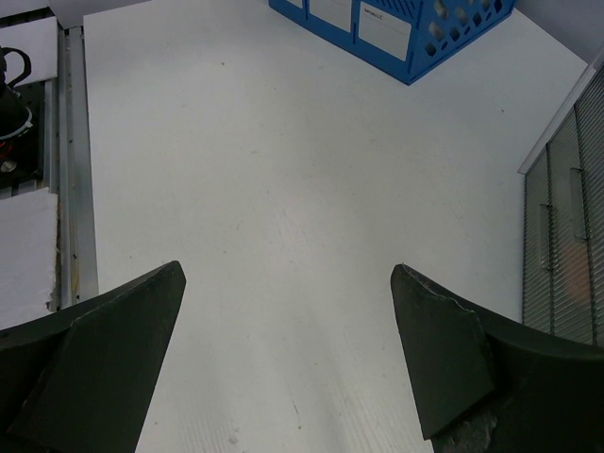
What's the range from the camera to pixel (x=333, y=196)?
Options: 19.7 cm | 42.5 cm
42.5 cm
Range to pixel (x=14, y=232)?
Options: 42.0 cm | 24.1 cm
42.0 cm
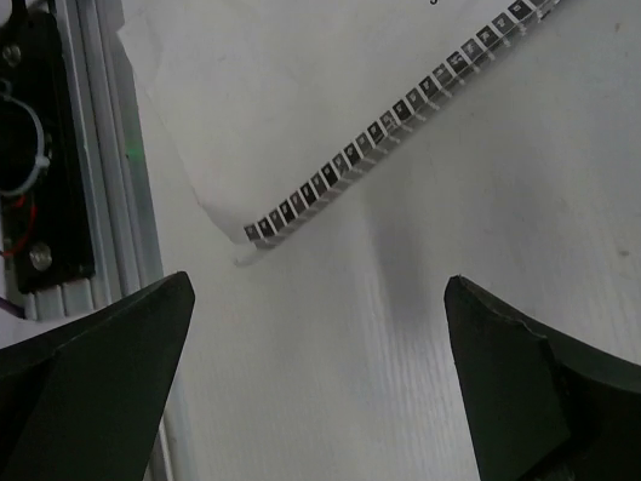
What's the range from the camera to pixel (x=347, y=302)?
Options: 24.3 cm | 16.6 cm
24.3 cm
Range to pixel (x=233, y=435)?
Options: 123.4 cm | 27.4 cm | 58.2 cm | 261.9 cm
27.4 cm
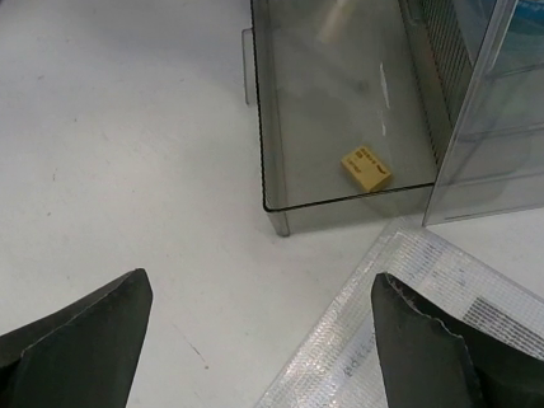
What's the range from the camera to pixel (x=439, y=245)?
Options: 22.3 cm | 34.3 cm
34.3 cm
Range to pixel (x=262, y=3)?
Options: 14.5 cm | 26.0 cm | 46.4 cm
46.4 cm
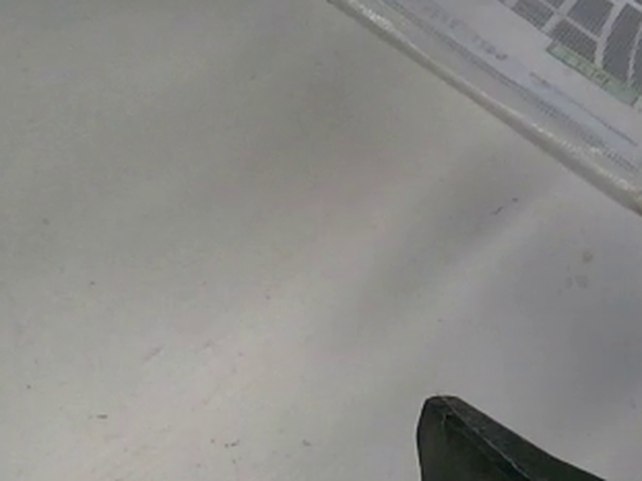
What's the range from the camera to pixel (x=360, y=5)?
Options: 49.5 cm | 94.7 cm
49.5 cm
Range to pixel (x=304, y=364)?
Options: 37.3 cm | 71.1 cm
37.3 cm
